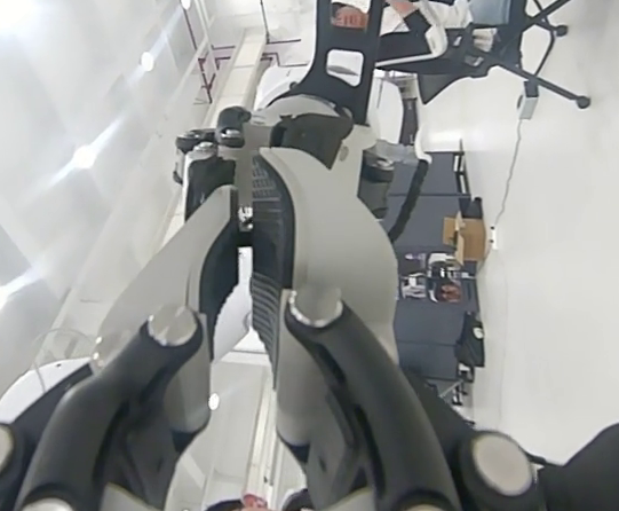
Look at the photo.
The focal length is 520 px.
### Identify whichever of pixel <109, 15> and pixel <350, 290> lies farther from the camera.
pixel <109, 15>

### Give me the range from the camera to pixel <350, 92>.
0.8 ft

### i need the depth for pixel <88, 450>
0.2 ft

